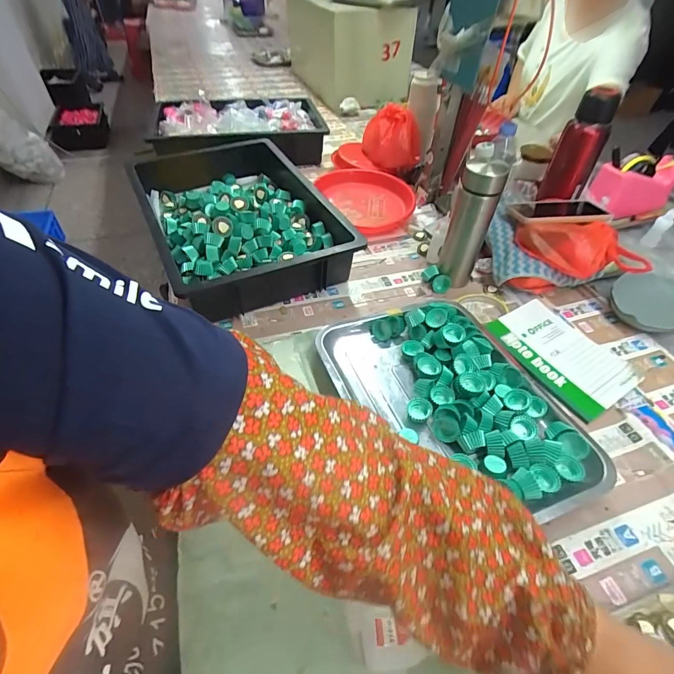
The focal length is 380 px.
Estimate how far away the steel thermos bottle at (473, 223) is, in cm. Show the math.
Edge pixels: (497, 160), (450, 288)
True size ≈ 23.1 cm
Size in the image = √((497 - 450)² + (288 - 160)²) = 136 px
Distance from the camera = focal length · true size / size in the image = 380 · 23.1 / 136 = 64.5 cm
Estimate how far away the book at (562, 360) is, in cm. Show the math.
Edge pixels: (515, 308), (617, 402)
True size ≈ 21.7 cm
Size in the image = √((617 - 515)² + (402 - 308)²) = 139 px
Distance from the camera = focal length · true size / size in the image = 380 · 21.7 / 139 = 59.3 cm
